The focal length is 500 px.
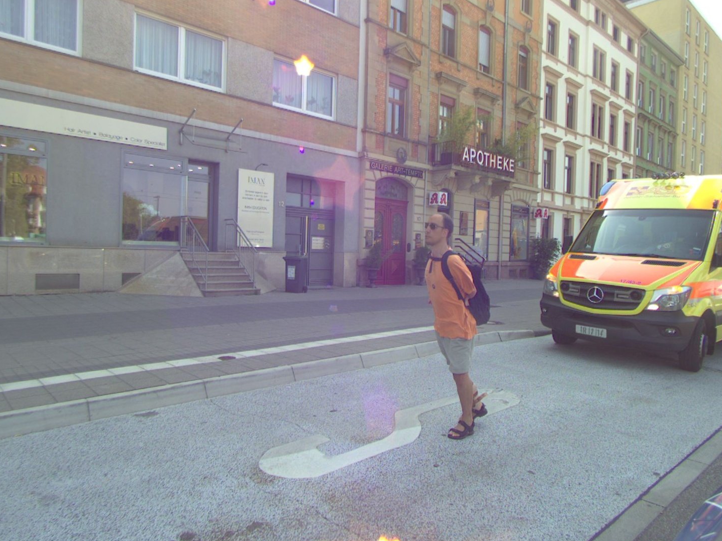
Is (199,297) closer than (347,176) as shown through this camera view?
Yes

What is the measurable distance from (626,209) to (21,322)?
9658mm

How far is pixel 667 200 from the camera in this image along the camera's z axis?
7746 millimetres

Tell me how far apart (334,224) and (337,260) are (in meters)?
1.22

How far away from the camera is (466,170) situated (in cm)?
2100

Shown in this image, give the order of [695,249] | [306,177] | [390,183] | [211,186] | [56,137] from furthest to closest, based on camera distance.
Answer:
[390,183], [306,177], [211,186], [56,137], [695,249]

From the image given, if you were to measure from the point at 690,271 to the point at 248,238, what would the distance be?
10.9 meters

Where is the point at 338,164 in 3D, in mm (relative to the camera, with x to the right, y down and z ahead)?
(-788, -3504, 16981)

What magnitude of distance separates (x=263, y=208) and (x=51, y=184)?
5.75 meters

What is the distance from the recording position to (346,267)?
686 inches

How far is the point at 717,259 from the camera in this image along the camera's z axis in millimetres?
6975

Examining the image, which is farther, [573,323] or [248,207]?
[248,207]

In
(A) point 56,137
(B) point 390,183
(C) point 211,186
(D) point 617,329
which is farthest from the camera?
(B) point 390,183

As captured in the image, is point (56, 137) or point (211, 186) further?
point (211, 186)

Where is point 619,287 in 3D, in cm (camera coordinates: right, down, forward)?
(332, 21, 678)

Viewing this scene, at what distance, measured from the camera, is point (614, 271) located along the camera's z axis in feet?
22.8

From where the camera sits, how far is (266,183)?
1488 cm

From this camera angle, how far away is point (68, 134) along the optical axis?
1101 cm

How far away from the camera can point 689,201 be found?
24.8 ft

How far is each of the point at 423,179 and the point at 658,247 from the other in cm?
1302

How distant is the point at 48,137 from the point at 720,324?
511 inches

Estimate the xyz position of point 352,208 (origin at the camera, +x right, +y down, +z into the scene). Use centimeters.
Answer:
(-32, -213, 1750)

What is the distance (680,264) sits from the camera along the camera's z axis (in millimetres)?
6757
